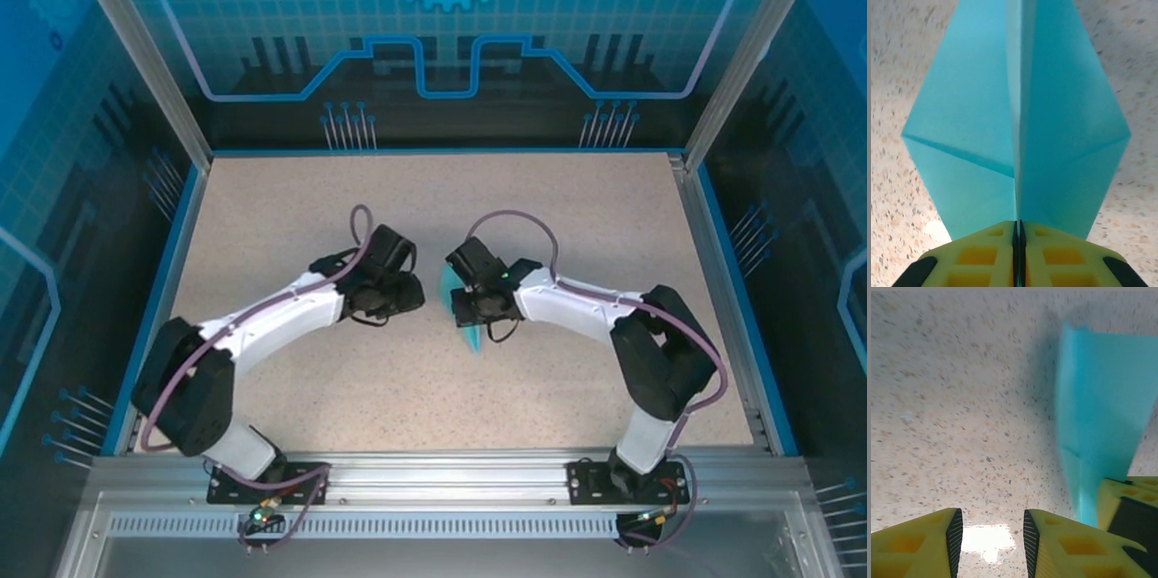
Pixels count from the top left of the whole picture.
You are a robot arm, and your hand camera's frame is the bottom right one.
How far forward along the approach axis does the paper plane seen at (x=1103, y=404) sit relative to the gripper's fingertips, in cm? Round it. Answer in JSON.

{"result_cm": 10}

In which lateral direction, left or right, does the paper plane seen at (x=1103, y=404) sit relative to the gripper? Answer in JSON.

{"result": "right"}

